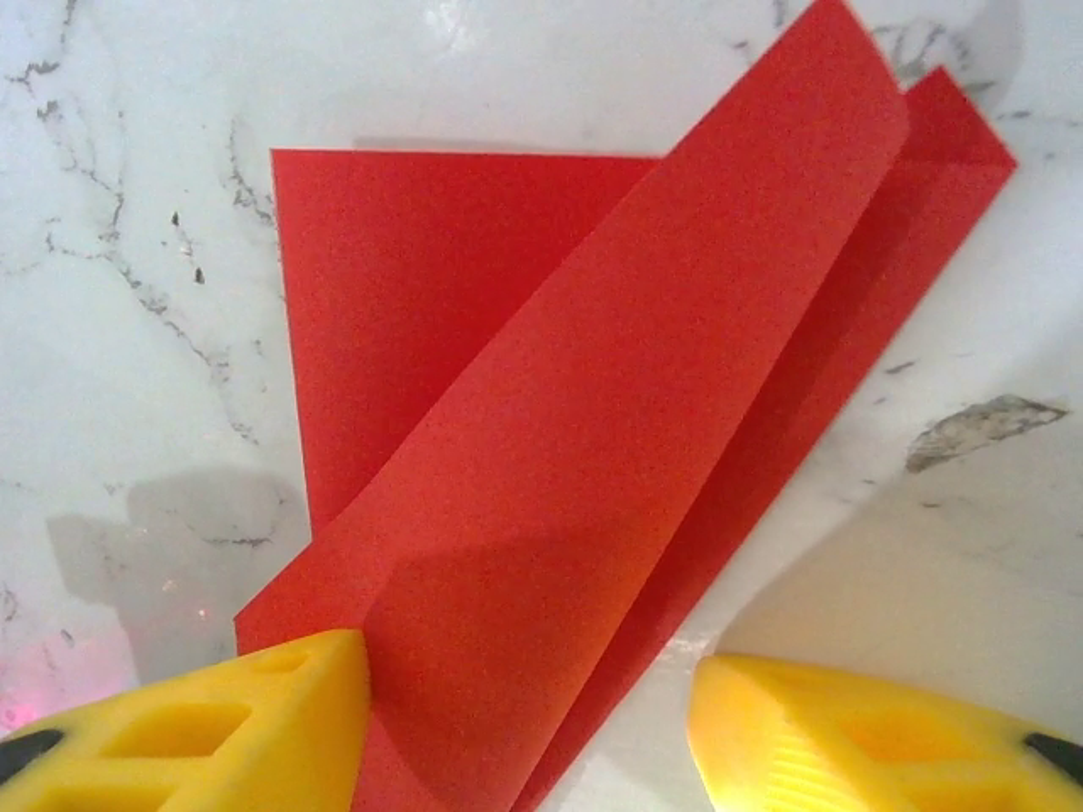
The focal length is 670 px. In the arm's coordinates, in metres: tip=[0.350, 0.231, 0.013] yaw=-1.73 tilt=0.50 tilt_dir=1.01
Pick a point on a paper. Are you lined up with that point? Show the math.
Paper: at (550, 351)
Spot straight below the gripper: (545, 668)
Gap right in the image ≈ 0.002 m
Gap up in the image ≈ 0.045 m
Image right, in the arm's axes = (cos(yaw), sin(yaw)) = (cos(-1.73), sin(-1.73)) = (-0.159, -0.987)
Image up, in the arm's axes = (-sin(yaw), cos(yaw)) = (0.987, -0.159)
Move = gap right · image right + gap up · image up = 0.002 · (-0.159, -0.987) + 0.045 · (0.987, -0.159) = (0.044, -0.009) m
Target = tip + move = (0.350, 0.231) + (0.044, -0.009) = (0.394, 0.222) m
Length of the move = √(0.044² + (-0.009)²) = 0.045 m
Lined up (within 0.02 m)? 0.045 ≥ 0.02, so no
